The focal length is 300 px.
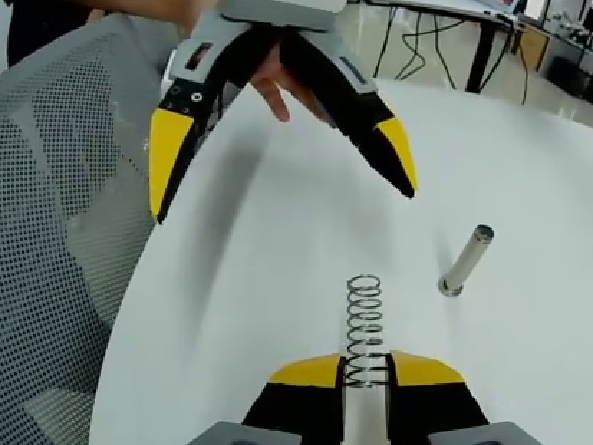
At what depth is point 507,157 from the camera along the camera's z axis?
28.5 centimetres

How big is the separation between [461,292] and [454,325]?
0.086ft

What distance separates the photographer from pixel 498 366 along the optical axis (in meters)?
0.136

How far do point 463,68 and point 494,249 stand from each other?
333.8cm

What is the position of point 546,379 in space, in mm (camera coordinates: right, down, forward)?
(148, 100, 122)

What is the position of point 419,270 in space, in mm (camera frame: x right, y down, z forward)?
(81, 32, 189)

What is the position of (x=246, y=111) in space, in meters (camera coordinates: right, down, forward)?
(-0.066, -0.136, 0.357)

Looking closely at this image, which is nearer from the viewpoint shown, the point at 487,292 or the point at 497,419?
the point at 497,419

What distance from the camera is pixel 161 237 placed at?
0.221 meters

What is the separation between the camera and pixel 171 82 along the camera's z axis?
0.447ft

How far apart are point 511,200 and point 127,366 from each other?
336 mm

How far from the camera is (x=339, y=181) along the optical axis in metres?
0.256

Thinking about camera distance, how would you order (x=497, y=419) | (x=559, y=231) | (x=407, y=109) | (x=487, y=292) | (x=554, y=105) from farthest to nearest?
(x=554, y=105) → (x=407, y=109) → (x=559, y=231) → (x=487, y=292) → (x=497, y=419)

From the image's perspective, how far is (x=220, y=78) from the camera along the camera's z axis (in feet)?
0.520

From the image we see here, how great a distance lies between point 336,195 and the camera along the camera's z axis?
0.799 ft

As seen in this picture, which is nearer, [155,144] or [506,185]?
[155,144]

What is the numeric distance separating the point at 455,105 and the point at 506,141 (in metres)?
0.101

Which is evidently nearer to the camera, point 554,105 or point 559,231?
point 559,231

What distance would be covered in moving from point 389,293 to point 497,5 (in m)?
0.520

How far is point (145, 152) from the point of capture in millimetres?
254

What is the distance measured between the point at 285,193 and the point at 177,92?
0.133 metres

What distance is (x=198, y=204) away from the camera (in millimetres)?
244

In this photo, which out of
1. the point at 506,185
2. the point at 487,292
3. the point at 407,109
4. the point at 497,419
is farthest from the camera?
the point at 407,109
